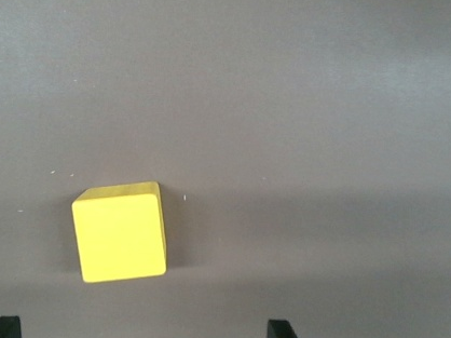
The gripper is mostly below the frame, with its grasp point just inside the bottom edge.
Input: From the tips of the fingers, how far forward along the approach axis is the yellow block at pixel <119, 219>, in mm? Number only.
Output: 78
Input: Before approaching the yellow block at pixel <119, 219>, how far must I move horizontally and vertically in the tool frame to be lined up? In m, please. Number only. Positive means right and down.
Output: (-0.020, -0.027)
